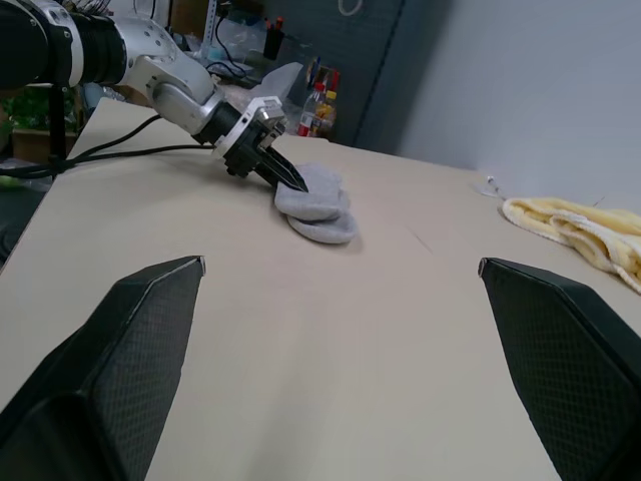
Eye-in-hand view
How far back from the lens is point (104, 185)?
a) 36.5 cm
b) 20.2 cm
a
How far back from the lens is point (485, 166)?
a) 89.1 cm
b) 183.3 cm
a
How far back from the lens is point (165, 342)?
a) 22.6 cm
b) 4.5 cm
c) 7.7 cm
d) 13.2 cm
c
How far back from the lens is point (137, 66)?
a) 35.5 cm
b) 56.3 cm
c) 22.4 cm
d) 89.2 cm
a
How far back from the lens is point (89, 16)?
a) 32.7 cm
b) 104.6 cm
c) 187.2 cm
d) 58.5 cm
a
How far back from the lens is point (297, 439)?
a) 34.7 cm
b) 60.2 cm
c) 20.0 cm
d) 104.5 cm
c
